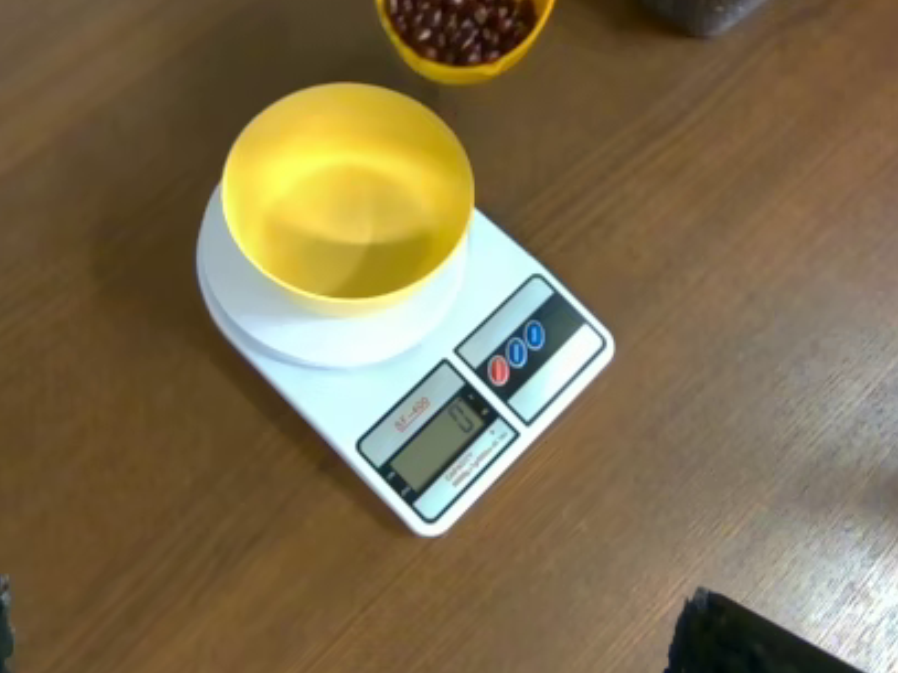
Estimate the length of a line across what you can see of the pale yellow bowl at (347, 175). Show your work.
Real size ≈ 11.6 cm
Edges: (266, 274), (430, 110)
Size in the image = √((430 − 266)² + (274 − 110)²) = 232 px
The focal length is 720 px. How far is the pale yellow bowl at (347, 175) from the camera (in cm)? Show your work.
Depth = focal length × real size / size in the image = 720 × 11.6 / 232 = 36.0 cm
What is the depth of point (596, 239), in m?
0.430
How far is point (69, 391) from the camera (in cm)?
39.5
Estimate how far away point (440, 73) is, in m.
0.382
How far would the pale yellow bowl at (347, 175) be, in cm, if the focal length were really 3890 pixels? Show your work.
Depth = focal length × real size / size in the image = 3890 × 11.6 / 232 = 194.5 cm
